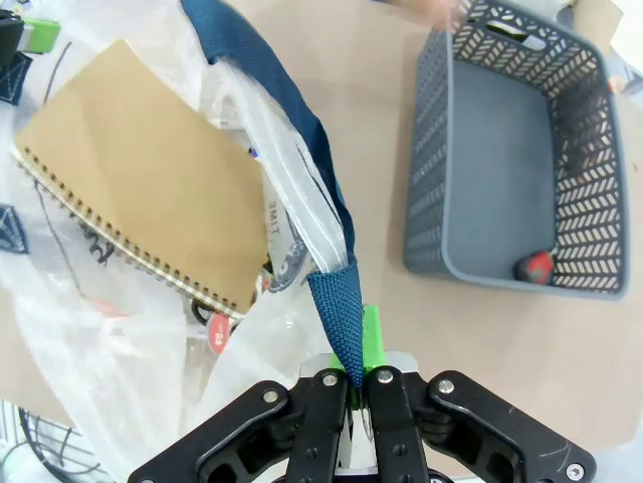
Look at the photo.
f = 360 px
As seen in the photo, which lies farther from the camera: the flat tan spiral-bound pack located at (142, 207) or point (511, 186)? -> Given the flat tan spiral-bound pack located at (142, 207) and point (511, 186), the farther one from the lens is point (511, 186).
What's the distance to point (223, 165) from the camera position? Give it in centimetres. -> Along the camera's viewing axis, point (223, 165) is 28.2 centimetres out.
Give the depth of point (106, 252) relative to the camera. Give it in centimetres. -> Point (106, 252) appears at a camera distance of 32.8 centimetres.
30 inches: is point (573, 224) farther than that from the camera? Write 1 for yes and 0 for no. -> 0
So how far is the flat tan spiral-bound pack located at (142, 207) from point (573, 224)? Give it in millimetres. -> The flat tan spiral-bound pack located at (142, 207) and point (573, 224) sit about 430 millimetres from each other.
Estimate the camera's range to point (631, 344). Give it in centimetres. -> The camera is separated from point (631, 344) by 40.0 centimetres.
